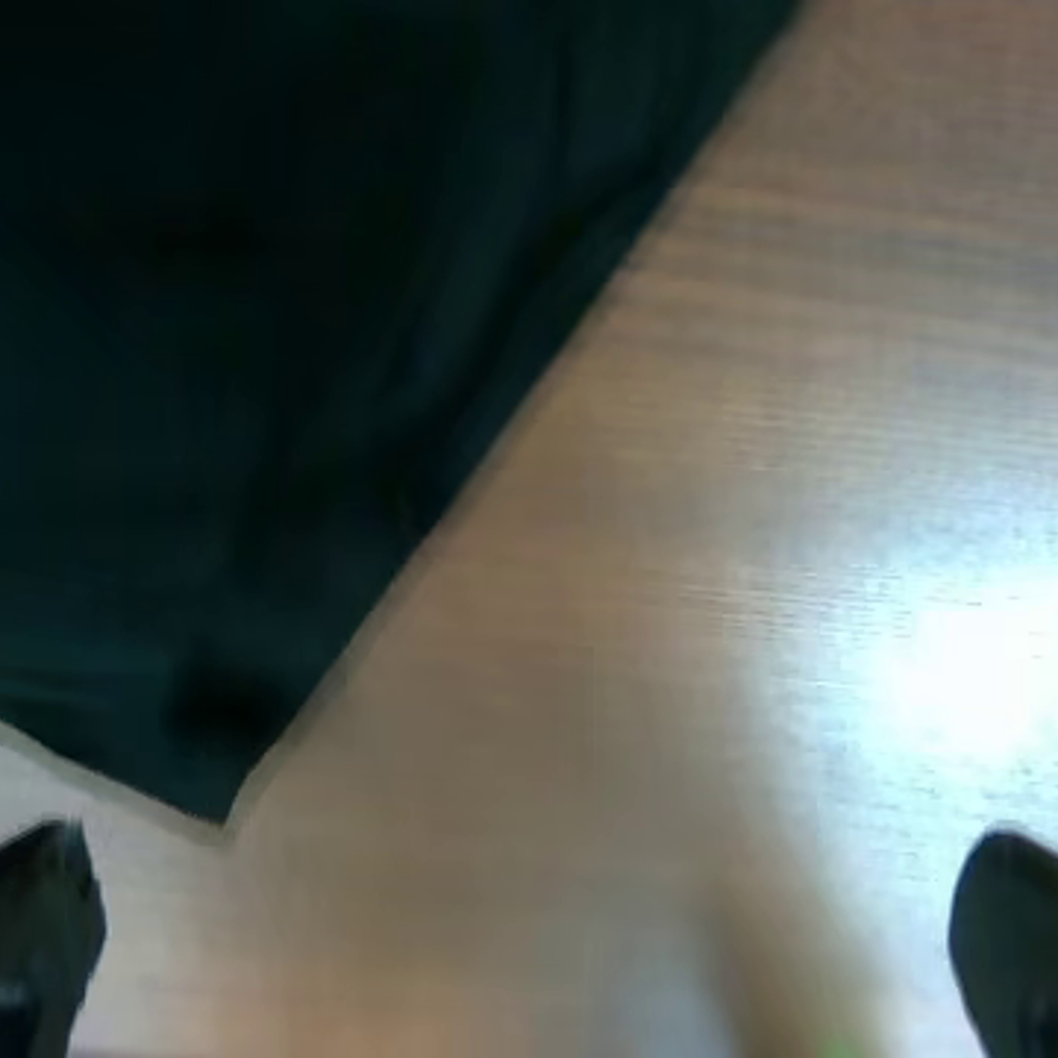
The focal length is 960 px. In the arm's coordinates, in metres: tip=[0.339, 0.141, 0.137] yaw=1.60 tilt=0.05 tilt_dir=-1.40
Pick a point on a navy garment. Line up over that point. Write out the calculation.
Navy garment: at (95, 283)
Spot straight below the gripper: (561, 411)
Offset right in the picture: about -0.109 m
Offset up in the picture: about 0.030 m
Picture right, in the arm's axes = (cos(yaw), sin(yaw)) = (cos(1.60), sin(1.60)) = (-0.029, 1.000)
Picture up, in the arm's axes = (-sin(yaw), cos(yaw)) = (-1.000, -0.029)
Move = offset right * picture right + offset up * picture up = -0.109 * (-0.029, 1.000) + 0.030 * (-1.000, -0.029) = (-0.027, -0.110) m
New position = tip + move = (0.339, 0.141) + (-0.027, -0.110) = (0.312, 0.031) m
Distance to move = sqrt((-0.027)^2 + (-0.110)^2) = 0.113 m
Lined up to begin with (within 0.02 m)? 0.113 >= 0.02, so no
